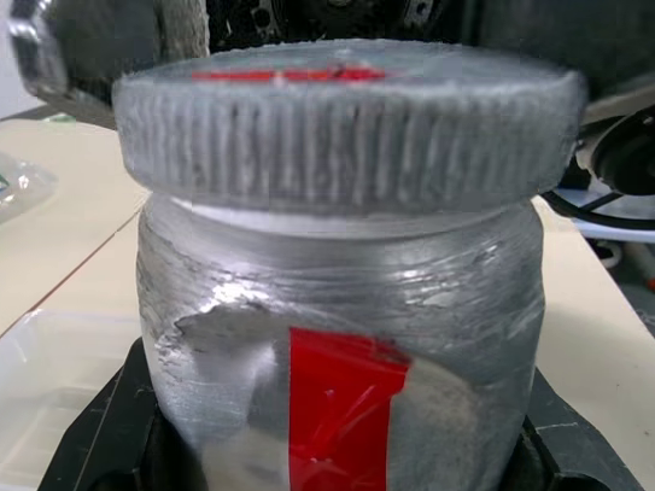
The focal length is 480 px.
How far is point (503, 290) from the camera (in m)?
0.06
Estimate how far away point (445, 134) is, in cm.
4.8
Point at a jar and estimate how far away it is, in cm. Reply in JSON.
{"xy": [341, 398], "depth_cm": 5.3}
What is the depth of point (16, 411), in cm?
21.5
